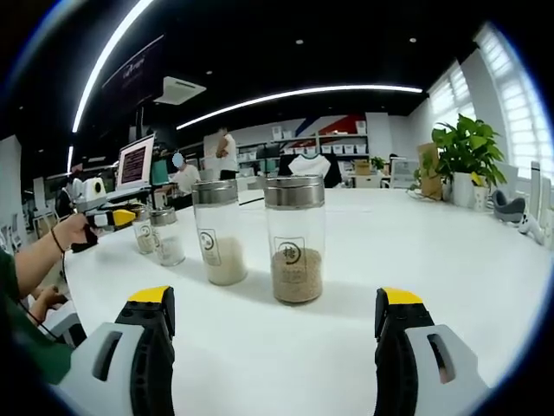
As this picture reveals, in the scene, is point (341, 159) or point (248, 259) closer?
point (248, 259)

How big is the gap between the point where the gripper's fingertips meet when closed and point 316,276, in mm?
40

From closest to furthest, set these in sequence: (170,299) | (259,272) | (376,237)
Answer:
(170,299)
(259,272)
(376,237)

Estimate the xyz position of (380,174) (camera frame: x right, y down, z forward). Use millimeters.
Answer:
(1631, -518, 2469)

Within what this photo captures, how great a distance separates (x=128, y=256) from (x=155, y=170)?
166.0 centimetres

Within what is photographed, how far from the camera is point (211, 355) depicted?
0.099m

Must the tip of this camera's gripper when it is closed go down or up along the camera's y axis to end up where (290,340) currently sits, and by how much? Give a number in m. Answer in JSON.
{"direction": "down", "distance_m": 0.048}

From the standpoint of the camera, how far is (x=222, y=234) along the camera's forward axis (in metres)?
0.188

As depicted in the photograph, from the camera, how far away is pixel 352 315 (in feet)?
0.434

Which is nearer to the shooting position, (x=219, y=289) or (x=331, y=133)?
(x=219, y=289)

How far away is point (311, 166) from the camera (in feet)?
4.337

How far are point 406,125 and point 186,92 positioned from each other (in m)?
5.301

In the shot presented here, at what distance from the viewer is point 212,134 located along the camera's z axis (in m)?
4.849

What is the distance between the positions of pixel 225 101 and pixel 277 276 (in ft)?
14.111

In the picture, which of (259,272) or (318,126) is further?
(318,126)

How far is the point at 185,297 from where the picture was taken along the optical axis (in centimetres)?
17.1

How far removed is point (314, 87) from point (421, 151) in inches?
118.61

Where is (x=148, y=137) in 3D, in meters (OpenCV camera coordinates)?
(-0.586, -0.327, 0.650)

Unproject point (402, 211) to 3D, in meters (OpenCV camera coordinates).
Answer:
(0.372, 0.011, 0.439)

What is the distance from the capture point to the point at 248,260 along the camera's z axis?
10.36 inches

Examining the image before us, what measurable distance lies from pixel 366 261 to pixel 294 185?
17.0 cm

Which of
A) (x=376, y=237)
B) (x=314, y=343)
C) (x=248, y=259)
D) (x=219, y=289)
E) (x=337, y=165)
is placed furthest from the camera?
(x=337, y=165)

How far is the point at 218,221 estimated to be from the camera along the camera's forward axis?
185 millimetres

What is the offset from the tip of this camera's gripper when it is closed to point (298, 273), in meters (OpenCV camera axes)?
(0.009, 0.002, 0.024)

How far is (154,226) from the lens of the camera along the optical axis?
0.747 ft

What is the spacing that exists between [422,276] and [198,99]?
4.113 meters

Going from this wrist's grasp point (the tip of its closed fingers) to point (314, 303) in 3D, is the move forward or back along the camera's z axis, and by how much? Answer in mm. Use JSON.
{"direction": "forward", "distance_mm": 31}
